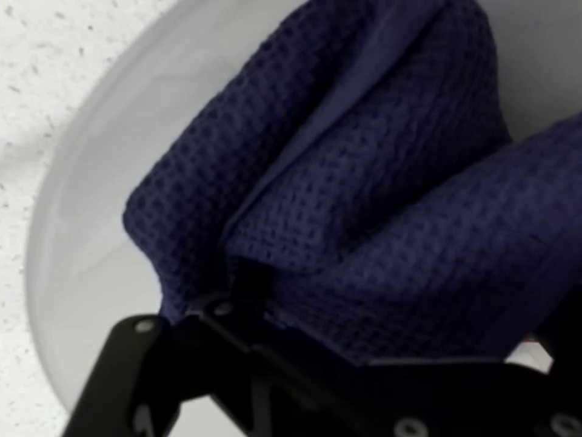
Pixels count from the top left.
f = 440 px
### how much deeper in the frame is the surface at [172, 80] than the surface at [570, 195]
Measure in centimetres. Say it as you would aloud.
six centimetres

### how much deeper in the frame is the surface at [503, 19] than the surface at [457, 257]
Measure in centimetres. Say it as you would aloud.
five centimetres

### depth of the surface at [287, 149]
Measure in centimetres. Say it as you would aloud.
twelve centimetres

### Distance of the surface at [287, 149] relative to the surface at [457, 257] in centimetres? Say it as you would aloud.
five centimetres

